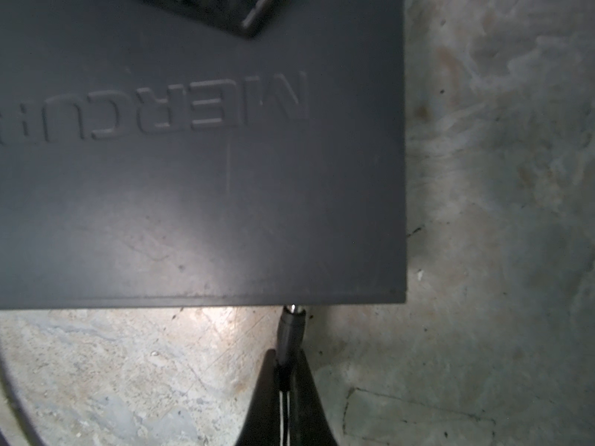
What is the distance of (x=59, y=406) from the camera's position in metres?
0.105

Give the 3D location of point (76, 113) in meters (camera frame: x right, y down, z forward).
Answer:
(-0.065, -0.030, 0.070)

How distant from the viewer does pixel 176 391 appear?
102 millimetres

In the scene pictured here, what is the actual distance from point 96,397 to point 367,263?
12.5 cm

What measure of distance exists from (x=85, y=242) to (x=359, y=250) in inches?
3.22

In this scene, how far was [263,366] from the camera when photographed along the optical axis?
0.271 ft

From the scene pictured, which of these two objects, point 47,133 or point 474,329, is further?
point 474,329

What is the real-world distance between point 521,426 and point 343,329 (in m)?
0.073

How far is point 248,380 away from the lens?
0.100 metres

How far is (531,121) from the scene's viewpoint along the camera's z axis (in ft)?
0.283

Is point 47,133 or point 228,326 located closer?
point 47,133

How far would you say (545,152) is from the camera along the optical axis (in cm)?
8.7

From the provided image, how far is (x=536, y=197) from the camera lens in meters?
0.089

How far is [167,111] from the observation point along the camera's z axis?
6.9cm

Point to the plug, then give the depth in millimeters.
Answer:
[289,328], 79 millimeters

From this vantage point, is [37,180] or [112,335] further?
[112,335]

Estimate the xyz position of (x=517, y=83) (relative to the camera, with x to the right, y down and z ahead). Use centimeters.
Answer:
(7.1, -4.3, 8.5)

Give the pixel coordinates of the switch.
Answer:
(148, 174)

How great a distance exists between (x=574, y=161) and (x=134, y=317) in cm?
16.7
